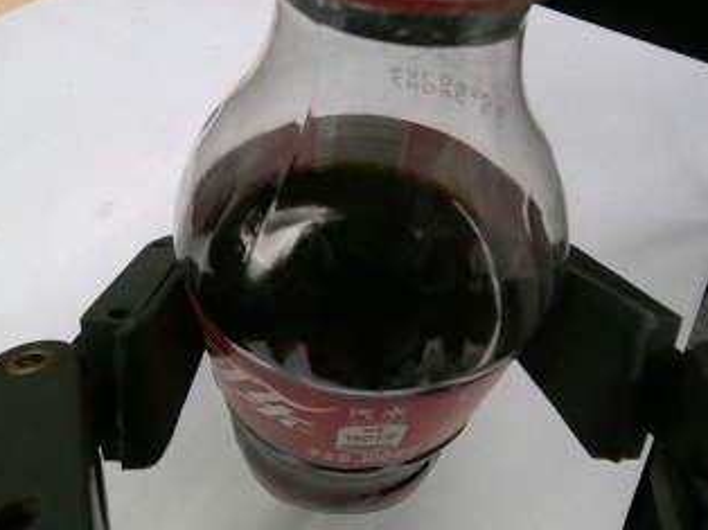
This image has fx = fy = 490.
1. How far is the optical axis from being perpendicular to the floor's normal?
roughly 55 degrees
